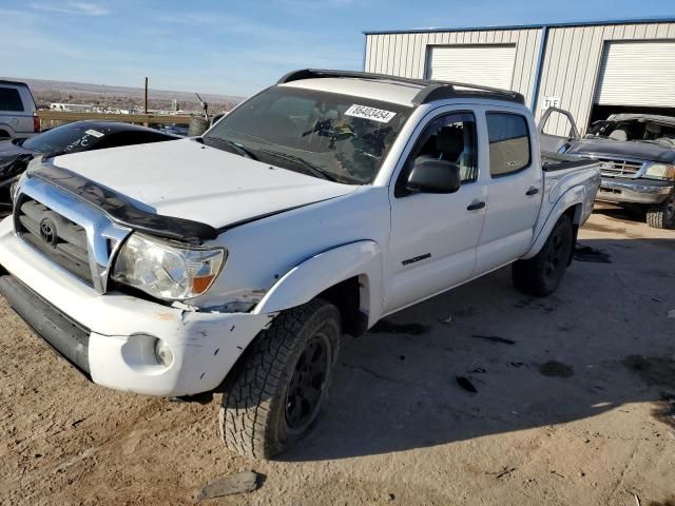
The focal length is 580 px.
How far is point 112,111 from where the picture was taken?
774 inches

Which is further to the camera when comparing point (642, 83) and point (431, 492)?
point (642, 83)

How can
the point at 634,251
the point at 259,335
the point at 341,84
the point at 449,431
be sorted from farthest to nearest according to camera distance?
1. the point at 634,251
2. the point at 341,84
3. the point at 449,431
4. the point at 259,335

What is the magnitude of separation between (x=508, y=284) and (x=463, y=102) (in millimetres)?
2695

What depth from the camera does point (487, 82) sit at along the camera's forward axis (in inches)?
722

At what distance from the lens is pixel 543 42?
55.1 feet

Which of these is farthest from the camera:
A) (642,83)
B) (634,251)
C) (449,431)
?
(642,83)

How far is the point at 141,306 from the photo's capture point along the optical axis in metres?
2.36

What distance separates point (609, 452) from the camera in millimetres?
3186

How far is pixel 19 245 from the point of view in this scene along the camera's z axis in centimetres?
302

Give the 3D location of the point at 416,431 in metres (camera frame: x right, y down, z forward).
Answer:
(0.44, 0.99, 3.21)

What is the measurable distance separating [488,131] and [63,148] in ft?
17.3

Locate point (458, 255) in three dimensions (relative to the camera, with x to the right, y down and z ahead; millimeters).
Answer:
(830, 18, 3986)

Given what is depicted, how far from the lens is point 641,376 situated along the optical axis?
13.6ft

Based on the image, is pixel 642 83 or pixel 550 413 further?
pixel 642 83

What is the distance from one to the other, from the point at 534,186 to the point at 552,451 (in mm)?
2378

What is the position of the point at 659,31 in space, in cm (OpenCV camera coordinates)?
(848, -584, 1526)

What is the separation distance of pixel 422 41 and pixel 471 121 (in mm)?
16531

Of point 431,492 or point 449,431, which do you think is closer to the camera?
point 431,492

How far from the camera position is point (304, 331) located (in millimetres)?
2697

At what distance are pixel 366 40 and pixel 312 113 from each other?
719 inches

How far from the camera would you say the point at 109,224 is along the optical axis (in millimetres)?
2463

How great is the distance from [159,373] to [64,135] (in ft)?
19.9
